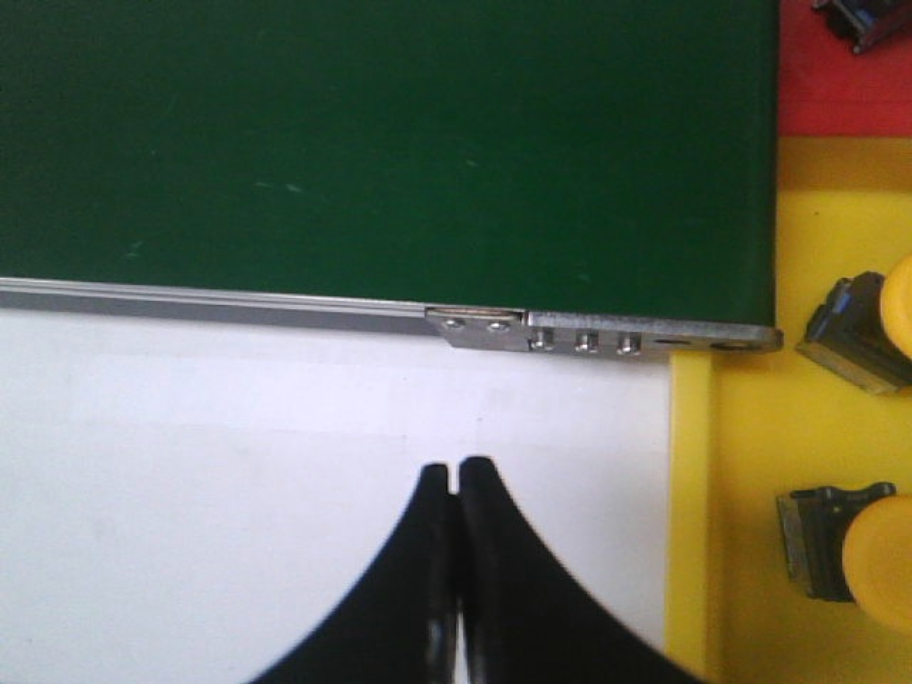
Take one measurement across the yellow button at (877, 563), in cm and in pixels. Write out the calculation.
Actual size ~ 3.2 cm
Endpoints: (877, 502), (877, 619)
Size in the image = 619 - 502 = 117 px
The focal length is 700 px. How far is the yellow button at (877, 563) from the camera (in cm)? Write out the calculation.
Distance = focal length * actual size / size in the image = 700 * 3.2 / 117 = 19.1 cm
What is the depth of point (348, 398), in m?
0.303
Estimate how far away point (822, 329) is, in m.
0.255
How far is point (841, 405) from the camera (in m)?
0.274
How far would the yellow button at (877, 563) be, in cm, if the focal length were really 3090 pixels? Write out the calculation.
Distance = focal length * actual size / size in the image = 3090 * 3.2 / 117 = 84.5 cm
